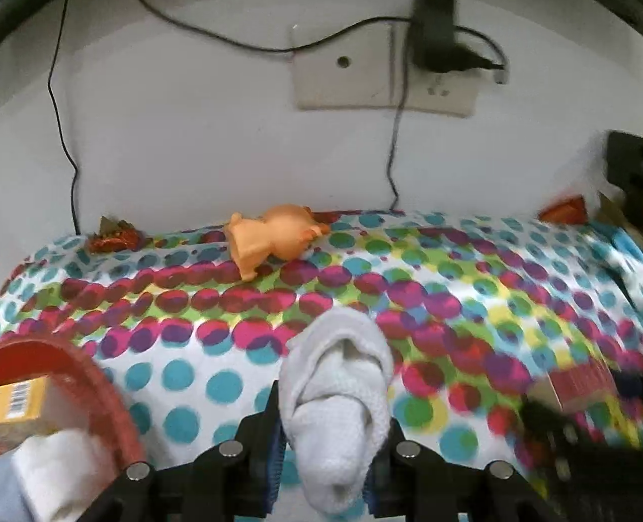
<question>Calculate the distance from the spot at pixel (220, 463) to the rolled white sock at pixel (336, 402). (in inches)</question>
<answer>~1.4 inches</answer>
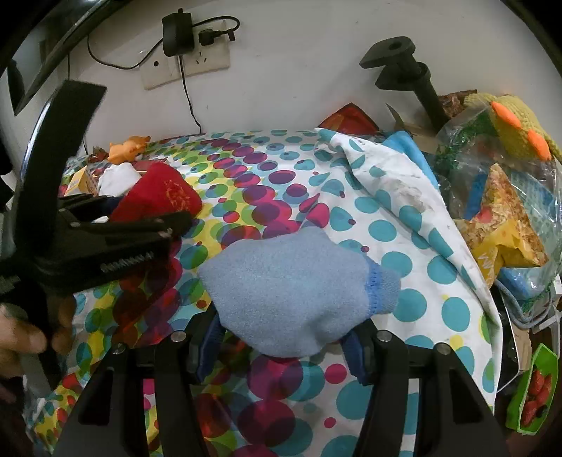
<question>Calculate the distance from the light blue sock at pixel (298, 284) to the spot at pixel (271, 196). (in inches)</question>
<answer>~8.7 inches</answer>
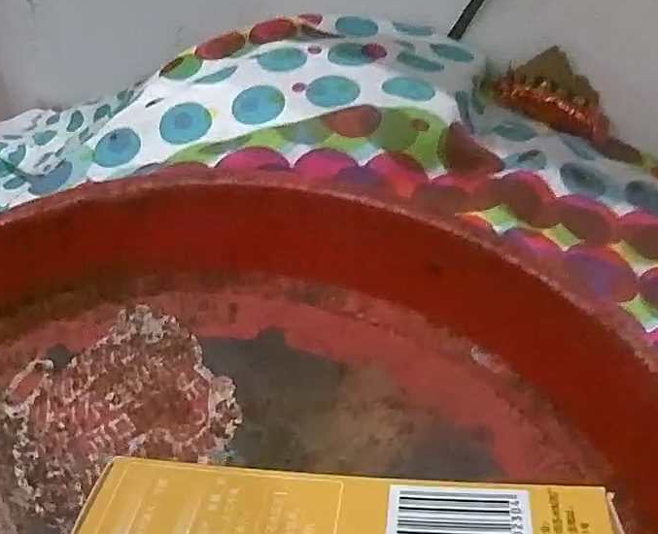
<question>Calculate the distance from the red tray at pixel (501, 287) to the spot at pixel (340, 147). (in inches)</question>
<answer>~4.0 inches</answer>
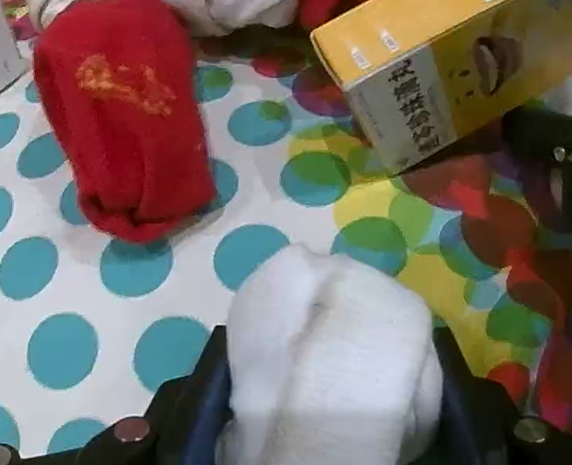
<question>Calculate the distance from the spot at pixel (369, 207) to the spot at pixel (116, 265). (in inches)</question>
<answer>~3.2 inches</answer>
